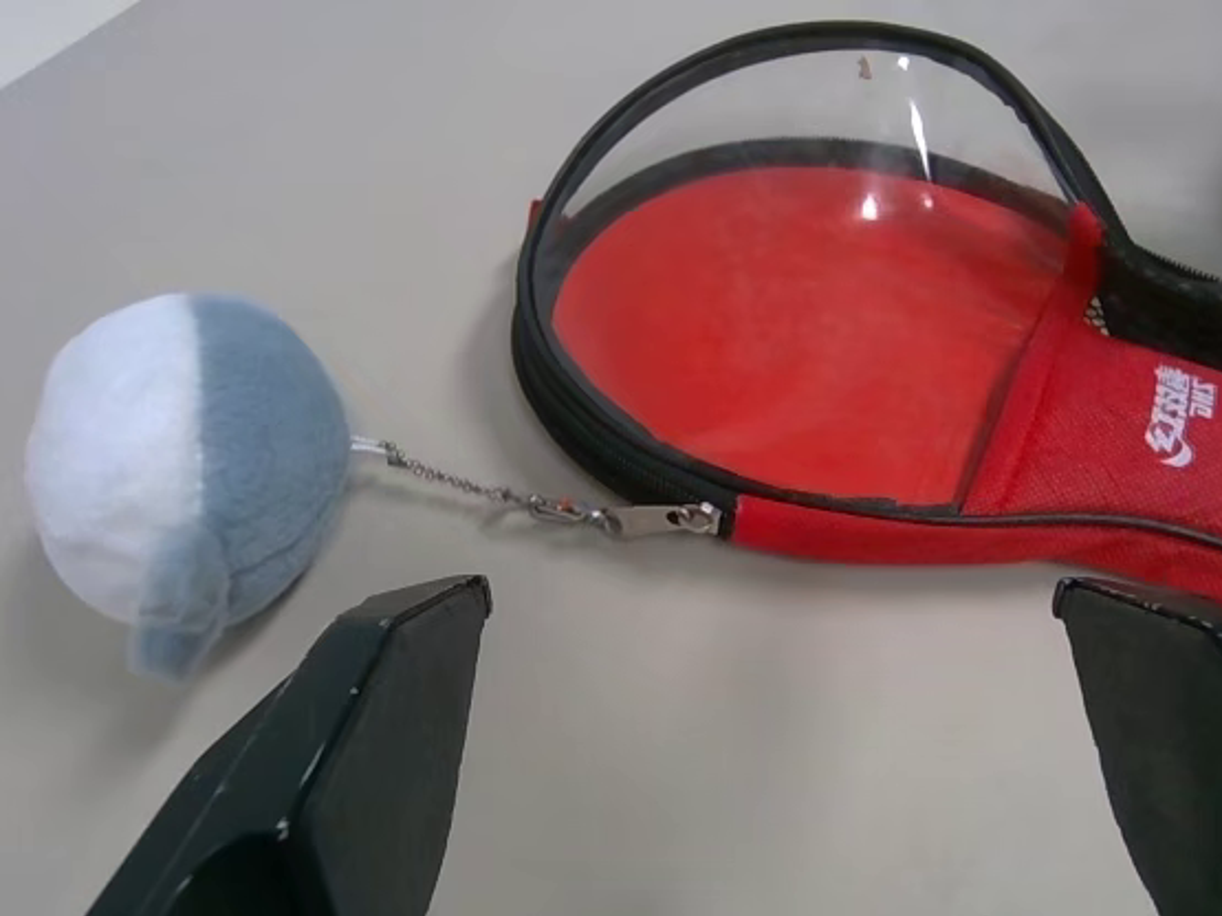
In reality, the fuzzy ball is 6.2 cm wide.
